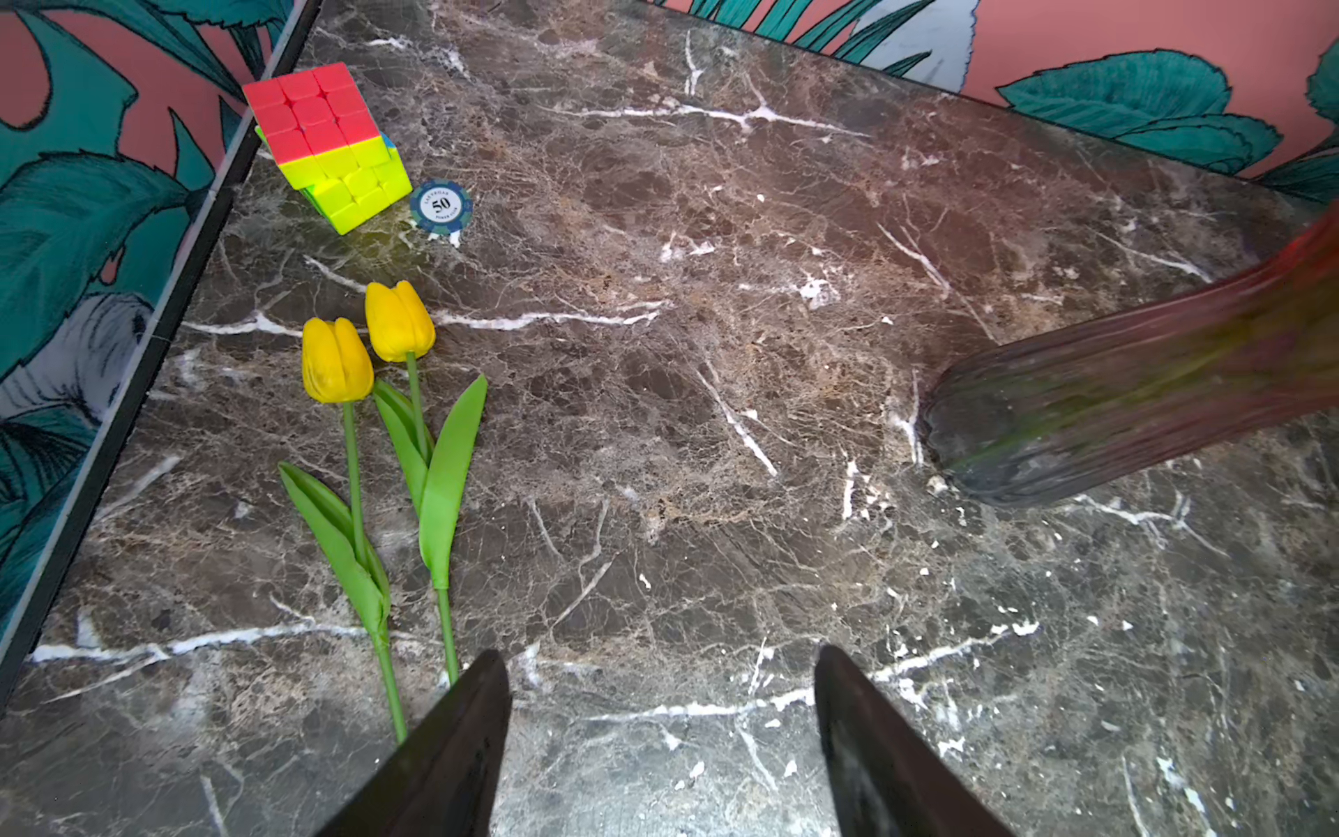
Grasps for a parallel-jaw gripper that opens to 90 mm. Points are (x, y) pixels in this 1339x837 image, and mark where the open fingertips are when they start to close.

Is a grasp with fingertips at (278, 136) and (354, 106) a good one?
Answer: No

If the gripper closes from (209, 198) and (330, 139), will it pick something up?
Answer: No

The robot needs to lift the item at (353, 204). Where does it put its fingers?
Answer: [[269, 178], [394, 129]]

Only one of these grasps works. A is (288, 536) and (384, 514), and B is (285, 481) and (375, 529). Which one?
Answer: A

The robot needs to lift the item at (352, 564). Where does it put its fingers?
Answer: [[251, 473], [393, 452]]

